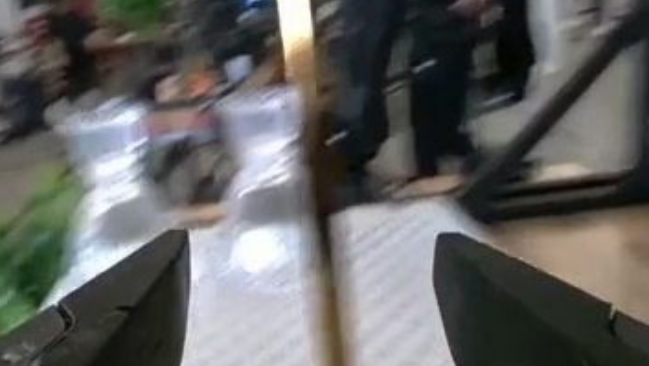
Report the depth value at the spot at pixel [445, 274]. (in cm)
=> 10.4
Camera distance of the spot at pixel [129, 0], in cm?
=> 174.2
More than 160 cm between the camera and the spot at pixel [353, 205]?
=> no
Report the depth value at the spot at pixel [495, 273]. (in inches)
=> 3.5
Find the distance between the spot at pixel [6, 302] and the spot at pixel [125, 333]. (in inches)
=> 17.4
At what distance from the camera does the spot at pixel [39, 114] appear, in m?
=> 4.685
